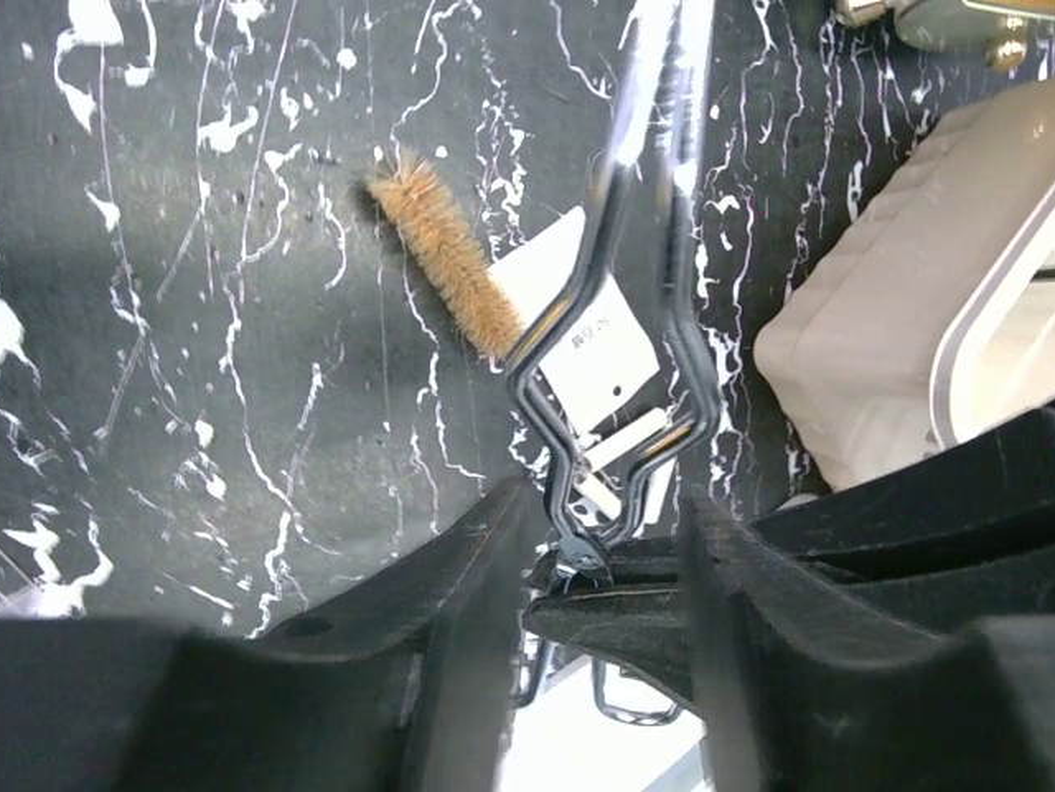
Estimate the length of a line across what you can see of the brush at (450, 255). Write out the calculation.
Real span: about 2.5 cm
Opposite edges: (424, 273), (475, 239)
Span in the image = sqrt((475 - 424)^2 + (273 - 239)^2) = 61 px
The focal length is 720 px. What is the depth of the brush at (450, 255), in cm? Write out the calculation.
Distance = focal length * real span / span in the image = 720 * 2.5 / 61 = 29.5 cm
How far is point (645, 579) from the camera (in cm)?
16.2
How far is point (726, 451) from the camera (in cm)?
42.3
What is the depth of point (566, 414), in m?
0.35
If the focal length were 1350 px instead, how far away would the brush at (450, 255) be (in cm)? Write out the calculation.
Distance = focal length * real span / span in the image = 1350 * 2.5 / 61 = 55.3 cm
